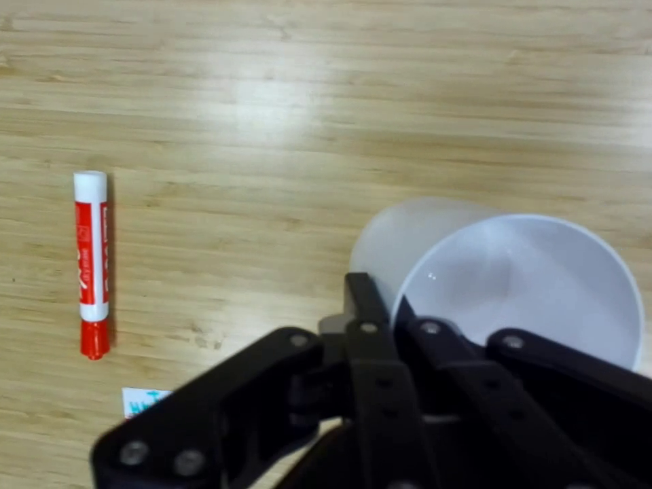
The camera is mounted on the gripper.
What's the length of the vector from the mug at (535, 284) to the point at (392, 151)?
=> 11.4 cm
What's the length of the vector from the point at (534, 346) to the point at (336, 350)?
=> 4.7 cm
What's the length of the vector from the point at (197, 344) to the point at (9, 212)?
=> 15.0 cm
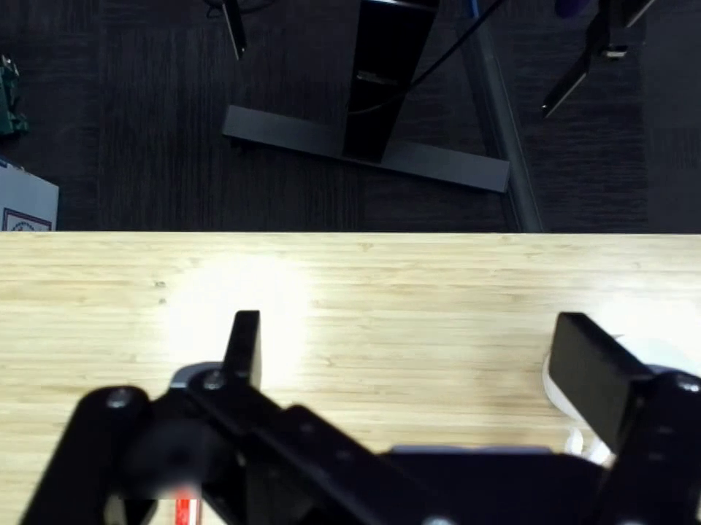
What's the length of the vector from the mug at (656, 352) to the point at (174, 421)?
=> 34.3 cm
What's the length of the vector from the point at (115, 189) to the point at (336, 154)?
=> 53.4 cm
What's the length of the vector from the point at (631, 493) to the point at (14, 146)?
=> 146.9 cm
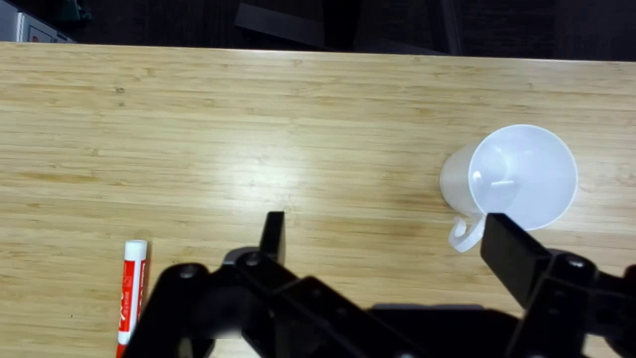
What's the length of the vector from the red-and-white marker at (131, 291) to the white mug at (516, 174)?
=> 34.8 cm
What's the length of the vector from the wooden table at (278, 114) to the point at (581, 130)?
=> 27.5 cm
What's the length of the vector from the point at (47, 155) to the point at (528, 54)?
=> 117.8 cm
